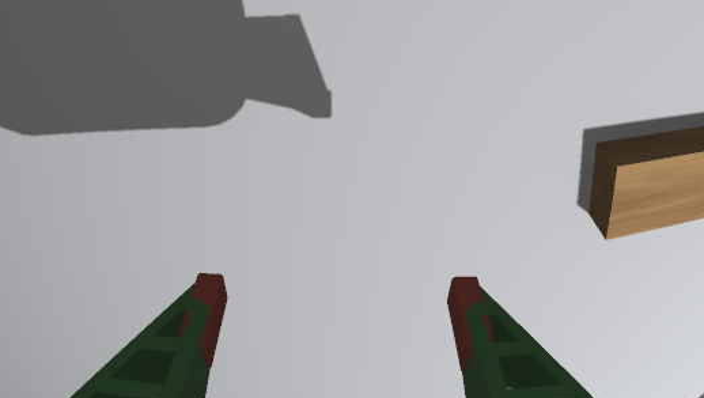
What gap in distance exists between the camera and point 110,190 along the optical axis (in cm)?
16.4

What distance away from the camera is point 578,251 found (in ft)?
0.612

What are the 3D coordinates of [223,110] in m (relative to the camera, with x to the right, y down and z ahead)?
(-0.041, -0.028, 0.148)

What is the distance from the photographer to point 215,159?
0.158 metres

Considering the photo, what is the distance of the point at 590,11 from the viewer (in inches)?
5.19

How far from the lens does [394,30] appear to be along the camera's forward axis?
0.446 ft

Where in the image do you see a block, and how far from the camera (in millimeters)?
[670,178], 147 millimeters

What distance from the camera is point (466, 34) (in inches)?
5.39

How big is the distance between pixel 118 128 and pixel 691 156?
20.1cm

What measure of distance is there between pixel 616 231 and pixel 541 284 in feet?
0.154

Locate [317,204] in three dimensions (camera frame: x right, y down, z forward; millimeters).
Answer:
(-12, 2, 170)

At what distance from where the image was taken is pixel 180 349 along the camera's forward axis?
84 mm

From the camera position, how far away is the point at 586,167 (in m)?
0.164
